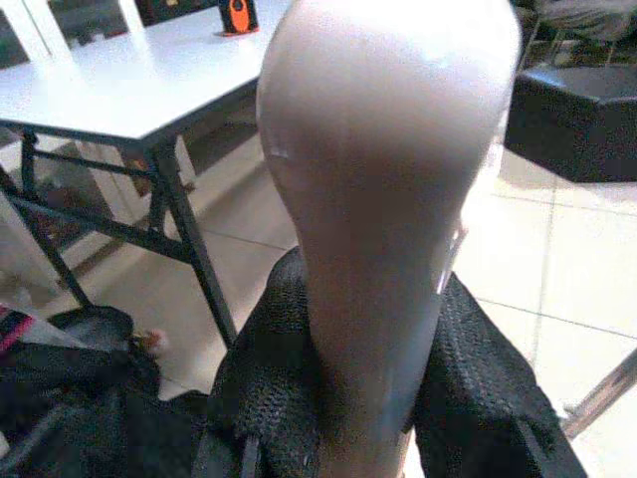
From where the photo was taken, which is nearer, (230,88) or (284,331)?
(284,331)

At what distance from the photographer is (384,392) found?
0.200ft

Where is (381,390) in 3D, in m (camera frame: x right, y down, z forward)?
(0.009, 0.022, 0.060)

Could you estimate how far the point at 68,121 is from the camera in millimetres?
506

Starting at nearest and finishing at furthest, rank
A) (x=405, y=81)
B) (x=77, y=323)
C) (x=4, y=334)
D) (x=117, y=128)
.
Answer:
(x=405, y=81), (x=117, y=128), (x=4, y=334), (x=77, y=323)

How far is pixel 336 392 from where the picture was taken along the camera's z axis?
0.062 m

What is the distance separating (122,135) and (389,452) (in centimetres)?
46.3

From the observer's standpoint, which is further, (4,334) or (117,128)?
(4,334)

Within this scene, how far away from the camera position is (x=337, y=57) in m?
0.056

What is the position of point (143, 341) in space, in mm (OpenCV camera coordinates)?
(-441, 243, 1001)

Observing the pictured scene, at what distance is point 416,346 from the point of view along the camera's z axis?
57 millimetres

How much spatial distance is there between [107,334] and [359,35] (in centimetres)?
104.0

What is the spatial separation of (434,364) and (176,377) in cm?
101.7

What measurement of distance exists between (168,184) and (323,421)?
50.1cm

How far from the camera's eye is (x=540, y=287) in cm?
102.0

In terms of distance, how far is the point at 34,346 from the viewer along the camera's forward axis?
77.2cm

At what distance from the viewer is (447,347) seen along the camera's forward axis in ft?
0.207
